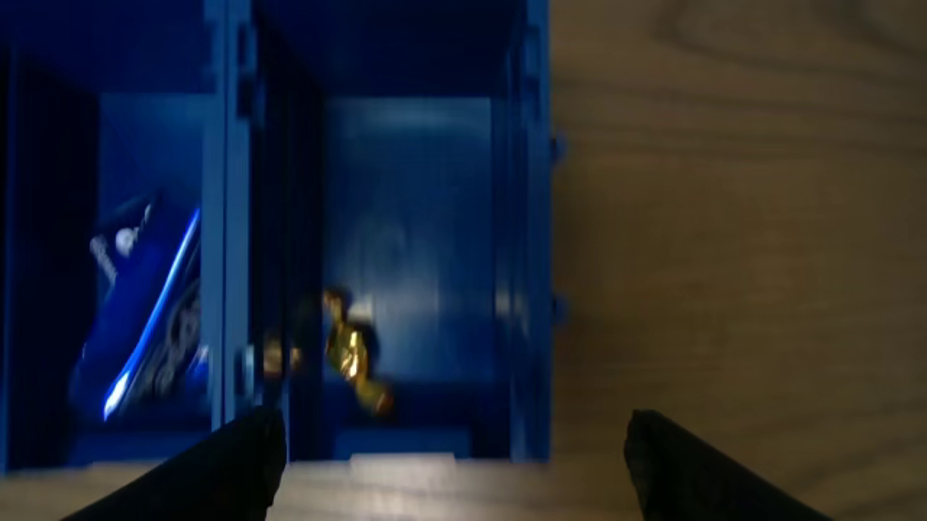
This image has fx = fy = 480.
lateral correction for the gold candy at pixel x=351, y=356 ... left
the gold candy at pixel x=351, y=356 depth estimate (inches) ... 8.5
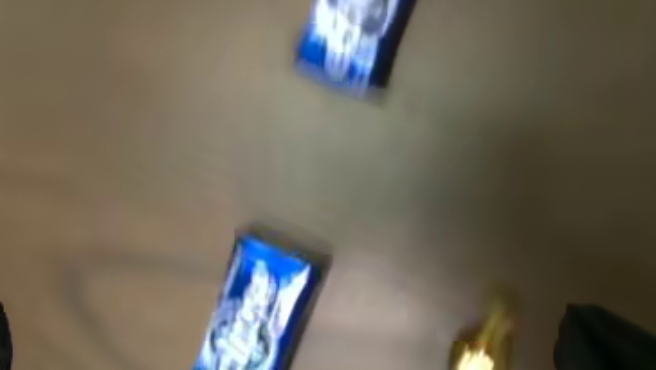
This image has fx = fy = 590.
lateral correction for the blue candy at pixel x=251, y=333 ... left
the blue candy at pixel x=251, y=333 depth estimate (inches) ... 9.6
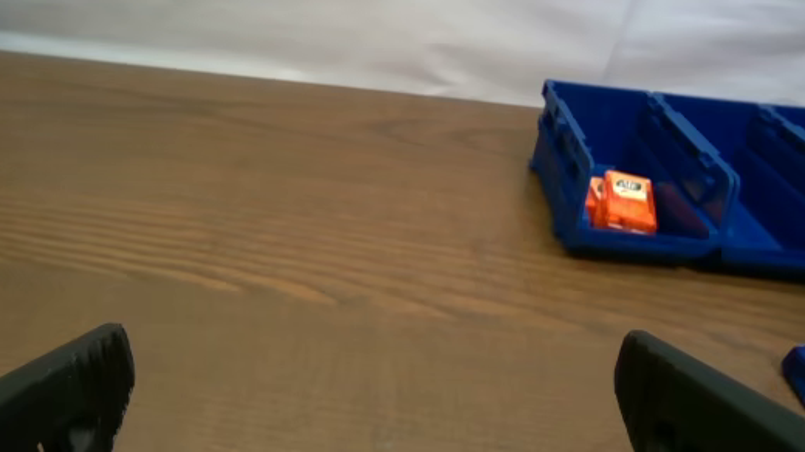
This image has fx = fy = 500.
lateral correction for the tray at pixel x=568, y=181 ... right
the tray at pixel x=568, y=181 depth estimate (inches) ... 14.8
